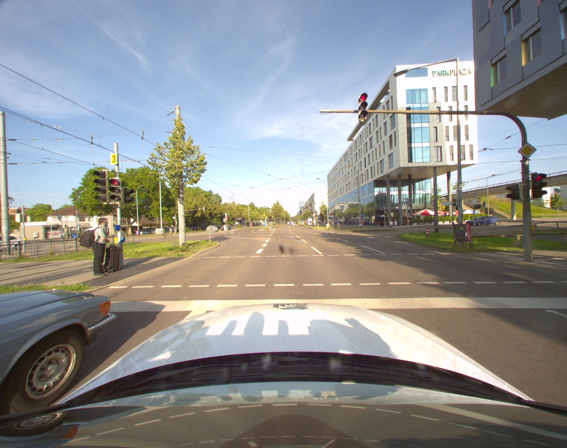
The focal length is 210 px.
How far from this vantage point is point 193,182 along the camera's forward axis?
1108cm

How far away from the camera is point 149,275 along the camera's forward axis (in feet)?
21.4

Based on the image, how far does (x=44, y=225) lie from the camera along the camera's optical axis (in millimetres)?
53379

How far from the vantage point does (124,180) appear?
150 ft

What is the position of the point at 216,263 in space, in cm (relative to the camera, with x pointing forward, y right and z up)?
(808, -270, -155)

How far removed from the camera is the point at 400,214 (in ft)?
138

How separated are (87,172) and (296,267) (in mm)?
52855

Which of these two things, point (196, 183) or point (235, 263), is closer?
point (235, 263)

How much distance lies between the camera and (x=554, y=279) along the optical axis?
530 cm

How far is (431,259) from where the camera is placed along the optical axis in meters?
8.16

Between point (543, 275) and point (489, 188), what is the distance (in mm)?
52476

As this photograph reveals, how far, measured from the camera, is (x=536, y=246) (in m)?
9.82

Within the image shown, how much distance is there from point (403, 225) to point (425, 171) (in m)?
11.5

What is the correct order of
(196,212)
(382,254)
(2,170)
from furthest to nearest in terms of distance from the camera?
(196,212) → (2,170) → (382,254)

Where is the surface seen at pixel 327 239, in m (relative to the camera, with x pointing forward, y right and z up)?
(16.96, 3.19, -1.35)

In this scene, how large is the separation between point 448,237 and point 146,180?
55.8 metres

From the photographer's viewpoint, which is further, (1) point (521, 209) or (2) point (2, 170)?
(1) point (521, 209)

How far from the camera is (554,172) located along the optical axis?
33111 mm

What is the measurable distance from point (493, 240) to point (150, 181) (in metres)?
58.0

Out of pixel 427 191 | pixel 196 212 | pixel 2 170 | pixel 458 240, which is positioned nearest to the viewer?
pixel 458 240

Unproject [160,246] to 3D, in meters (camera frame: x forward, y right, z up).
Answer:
(15.29, -9.17, -1.69)

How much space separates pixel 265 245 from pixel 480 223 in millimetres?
35389

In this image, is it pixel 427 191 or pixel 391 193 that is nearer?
pixel 391 193
